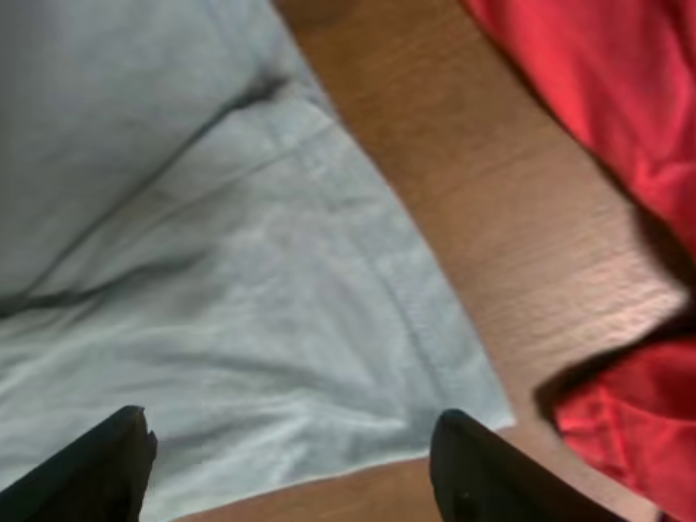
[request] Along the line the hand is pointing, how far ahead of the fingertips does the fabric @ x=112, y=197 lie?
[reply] Roughly 112 millimeters
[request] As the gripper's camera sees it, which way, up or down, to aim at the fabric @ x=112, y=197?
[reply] Up
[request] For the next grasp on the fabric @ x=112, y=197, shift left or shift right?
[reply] Left
